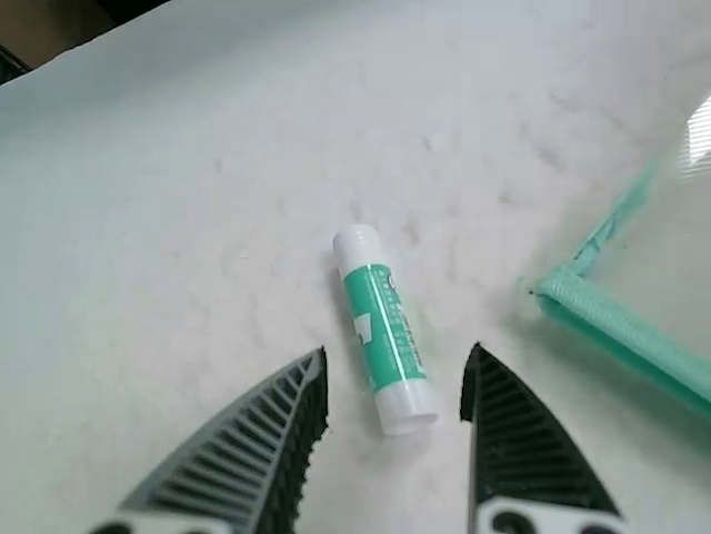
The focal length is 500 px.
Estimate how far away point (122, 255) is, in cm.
27.1
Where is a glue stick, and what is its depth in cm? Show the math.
Pixel: (383, 327)
Endpoints: (356, 224), (413, 431)
Apparent span = √((413 - 356)² + (431 - 224)²) = 215 px
Actual span ≈ 8.9 cm
Distance = focal length × actual span / apparent span = 500 × 8.9 / 215 = 20.7 cm
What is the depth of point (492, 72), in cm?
25.6
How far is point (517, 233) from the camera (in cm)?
21.1
